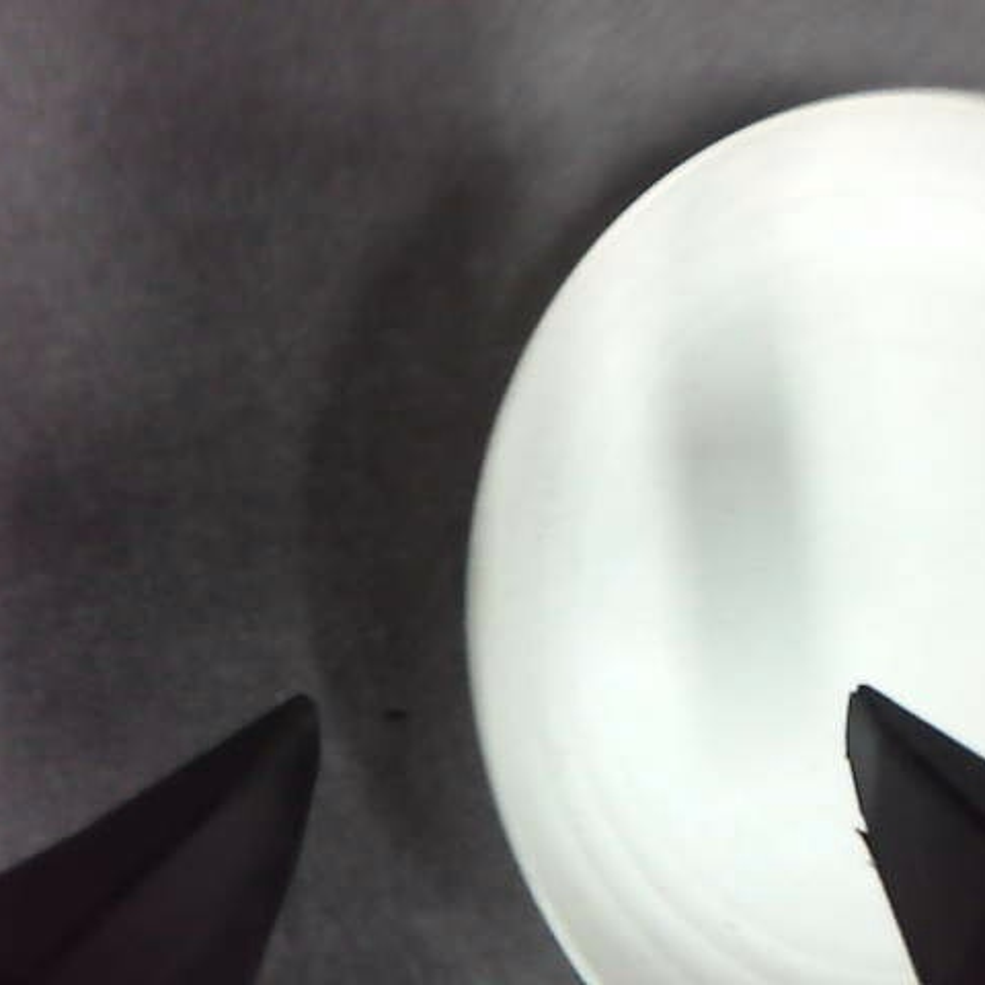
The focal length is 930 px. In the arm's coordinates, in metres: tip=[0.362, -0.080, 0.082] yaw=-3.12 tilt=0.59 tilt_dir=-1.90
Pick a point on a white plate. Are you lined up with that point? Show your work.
White plate: at (869, 409)
Where the gripper would land: (539, 707)
Offset right in the picture ≈ 0.074 m
Offset up in the picture ≈ 0.061 m
Picture right, in the arm's axes = (cos(yaw), sin(yaw)) = (cos(-3.12), sin(-3.12)) = (-1.000, -0.022)
Picture up, in the arm's axes = (-sin(yaw), cos(yaw)) = (0.022, -1.000)
Move = offset right * picture right + offset up * picture up = 0.074 * (-1.000, -0.022) + 0.061 * (0.022, -1.000) = (-0.073, -0.063) m
New position = tip + move = (0.362, -0.080) + (-0.073, -0.063) = (0.289, -0.143) m
Length of the move = sqrt((-0.073)^2 + (-0.063)^2) = 0.096 m
Lined up (within 0.02 m)? 0.096 >= 0.02, so no
